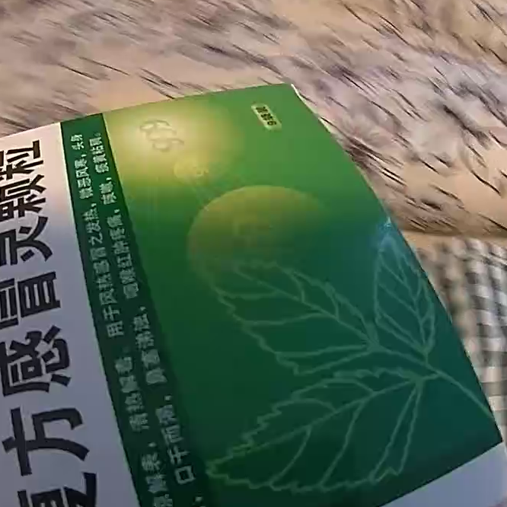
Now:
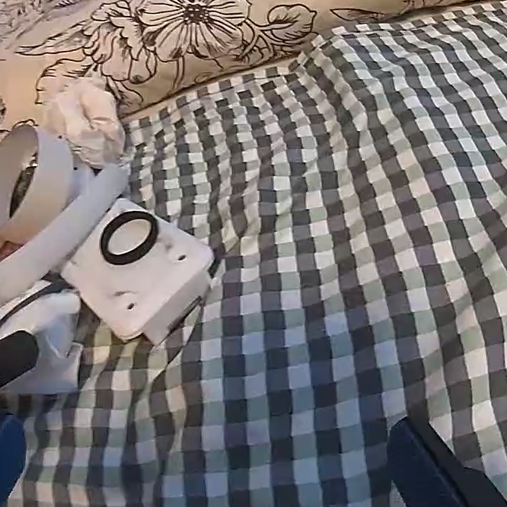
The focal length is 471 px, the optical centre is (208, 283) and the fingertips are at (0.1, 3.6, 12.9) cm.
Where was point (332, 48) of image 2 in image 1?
[468, 268]
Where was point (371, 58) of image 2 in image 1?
[499, 300]
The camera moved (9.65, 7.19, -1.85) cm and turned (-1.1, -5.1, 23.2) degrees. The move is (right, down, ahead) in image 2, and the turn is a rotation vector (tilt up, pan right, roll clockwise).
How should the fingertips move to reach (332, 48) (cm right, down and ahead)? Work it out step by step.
Match in image 1: (468, 268)
Lens distortion: too large to triangulate
Estimated depth ≈ 28.6 cm
Right of the camera ≈ 8.5 cm
Down from the camera ≈ -16.2 cm
From the fingertips = (right, down, depth) − fingertips = (8.5, -16.2, 28.6) − (0.1, 3.6, 12.9) = (8.4, -19.8, 15.7) cm
Between the fingers? no
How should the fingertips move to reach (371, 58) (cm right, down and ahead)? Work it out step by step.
Match in image 1: (499, 300)
Lens distortion: too large to triangulate
Estimated depth ≈ 27.0 cm
Right of the camera ≈ 10.7 cm
Down from the camera ≈ -14.7 cm
From the fingertips = (right, down, depth) − fingertips = (10.7, -14.7, 27.0) − (0.1, 3.6, 12.9) = (10.6, -18.3, 14.1) cm
Between the fingers? no
